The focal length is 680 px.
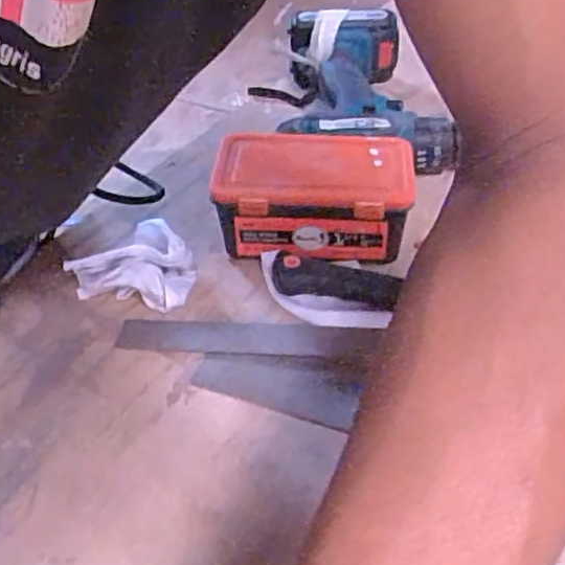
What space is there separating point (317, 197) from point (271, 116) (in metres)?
0.241

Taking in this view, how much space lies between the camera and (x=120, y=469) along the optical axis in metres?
0.403

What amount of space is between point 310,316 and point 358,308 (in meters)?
0.034

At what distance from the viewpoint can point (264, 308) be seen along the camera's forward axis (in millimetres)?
481

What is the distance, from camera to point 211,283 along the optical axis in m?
0.500

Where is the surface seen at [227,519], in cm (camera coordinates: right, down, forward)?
(-2.8, 12.3, 38.1)

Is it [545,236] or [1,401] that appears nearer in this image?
[545,236]

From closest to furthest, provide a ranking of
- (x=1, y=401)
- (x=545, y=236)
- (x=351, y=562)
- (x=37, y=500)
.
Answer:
1. (x=351, y=562)
2. (x=545, y=236)
3. (x=37, y=500)
4. (x=1, y=401)

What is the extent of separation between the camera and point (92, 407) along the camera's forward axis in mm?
431

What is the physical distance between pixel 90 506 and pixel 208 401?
0.086 metres

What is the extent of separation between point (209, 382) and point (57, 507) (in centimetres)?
10.8

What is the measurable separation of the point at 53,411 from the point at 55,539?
0.259 feet

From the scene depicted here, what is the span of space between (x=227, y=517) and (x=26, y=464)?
0.388ft

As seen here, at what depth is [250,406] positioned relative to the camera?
0.424 m

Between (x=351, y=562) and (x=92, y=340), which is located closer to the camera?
(x=351, y=562)

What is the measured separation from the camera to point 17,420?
1.391 feet

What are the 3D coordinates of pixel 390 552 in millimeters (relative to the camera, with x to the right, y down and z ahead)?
(28, 69, 186)

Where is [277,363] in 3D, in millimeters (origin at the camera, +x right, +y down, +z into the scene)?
(-3, 50, 445)

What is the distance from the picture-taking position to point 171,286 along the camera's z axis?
485 millimetres

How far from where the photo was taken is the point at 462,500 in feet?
0.625

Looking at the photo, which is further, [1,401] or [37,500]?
[1,401]

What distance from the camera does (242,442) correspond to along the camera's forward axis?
410 mm

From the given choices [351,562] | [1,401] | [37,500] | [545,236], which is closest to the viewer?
[351,562]
